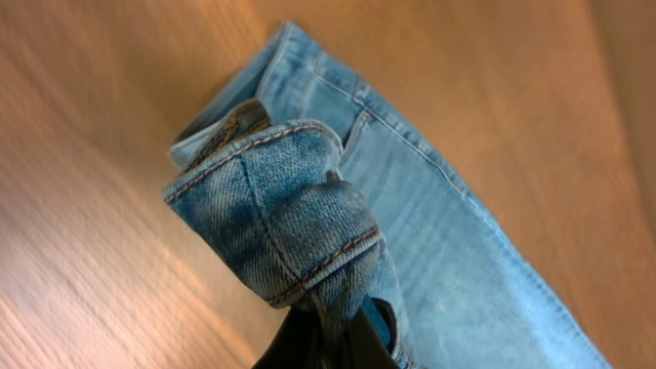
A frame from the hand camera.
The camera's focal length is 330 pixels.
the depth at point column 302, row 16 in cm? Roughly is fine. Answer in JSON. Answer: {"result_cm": 30}
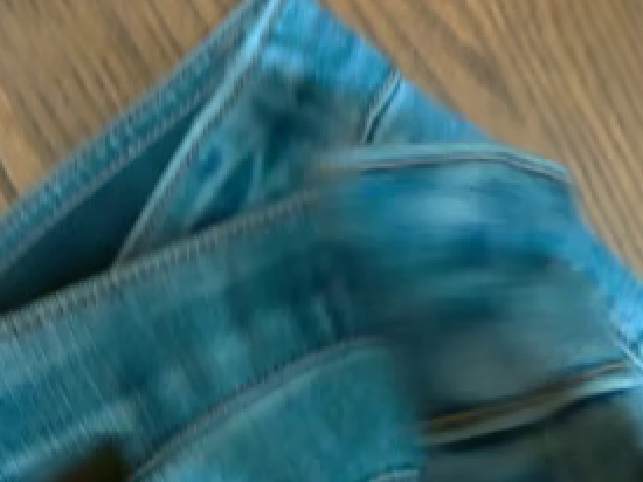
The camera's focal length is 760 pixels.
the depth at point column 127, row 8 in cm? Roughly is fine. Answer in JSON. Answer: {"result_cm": 20}
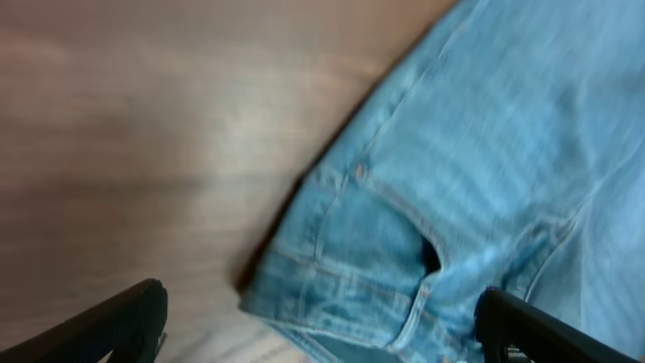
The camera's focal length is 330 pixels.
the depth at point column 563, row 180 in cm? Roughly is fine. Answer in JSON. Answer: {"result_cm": 31}
